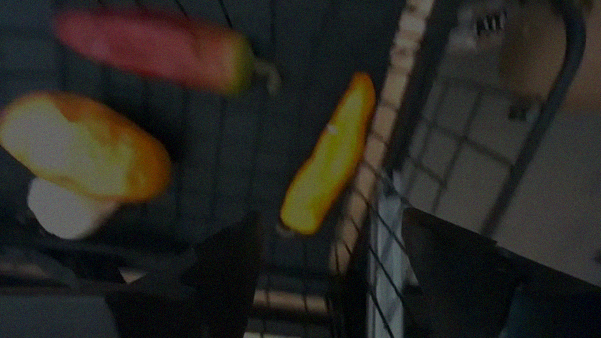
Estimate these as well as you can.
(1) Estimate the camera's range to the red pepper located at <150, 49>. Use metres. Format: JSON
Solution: {"answer_m": 0.189}
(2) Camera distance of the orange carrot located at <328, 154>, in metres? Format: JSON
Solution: {"answer_m": 0.231}
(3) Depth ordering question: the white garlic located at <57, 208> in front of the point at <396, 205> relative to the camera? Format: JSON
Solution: {"answer": true}
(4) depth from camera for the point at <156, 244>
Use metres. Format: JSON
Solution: {"answer_m": 0.272}
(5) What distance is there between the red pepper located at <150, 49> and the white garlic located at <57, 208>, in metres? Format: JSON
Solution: {"answer_m": 0.128}
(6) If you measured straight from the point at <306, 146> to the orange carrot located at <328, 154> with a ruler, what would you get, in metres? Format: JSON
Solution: {"answer_m": 0.024}
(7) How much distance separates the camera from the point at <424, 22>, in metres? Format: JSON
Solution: {"answer_m": 0.215}
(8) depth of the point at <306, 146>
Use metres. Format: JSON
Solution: {"answer_m": 0.247}
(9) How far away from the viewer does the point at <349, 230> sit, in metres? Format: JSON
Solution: {"answer_m": 0.271}
